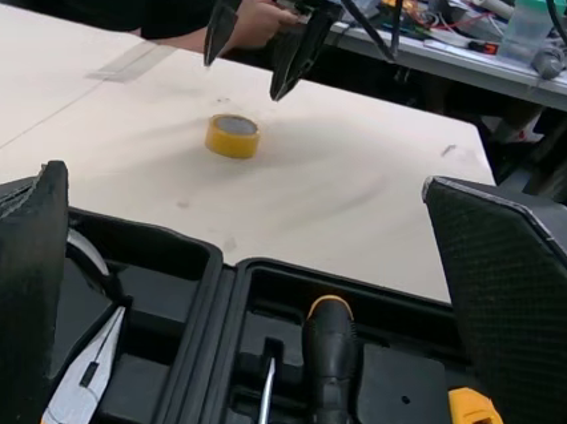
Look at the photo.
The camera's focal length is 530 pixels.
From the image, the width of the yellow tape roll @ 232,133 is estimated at 0.046 meters.
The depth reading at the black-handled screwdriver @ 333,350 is 0.236 meters.
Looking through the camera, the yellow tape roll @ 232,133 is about 0.471 meters away.
